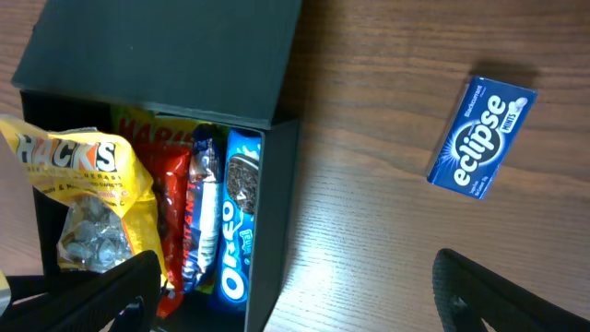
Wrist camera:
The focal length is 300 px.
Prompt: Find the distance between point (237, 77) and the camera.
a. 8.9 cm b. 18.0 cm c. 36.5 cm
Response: b

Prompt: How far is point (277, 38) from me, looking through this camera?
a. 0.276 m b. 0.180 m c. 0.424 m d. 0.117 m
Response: b

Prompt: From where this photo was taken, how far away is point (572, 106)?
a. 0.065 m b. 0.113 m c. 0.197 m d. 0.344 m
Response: c

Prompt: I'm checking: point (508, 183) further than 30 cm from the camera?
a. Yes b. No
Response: b

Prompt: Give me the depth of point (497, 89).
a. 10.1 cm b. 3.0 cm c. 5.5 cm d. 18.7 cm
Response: d

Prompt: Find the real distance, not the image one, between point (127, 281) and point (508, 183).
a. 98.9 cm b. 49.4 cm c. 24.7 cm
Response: c

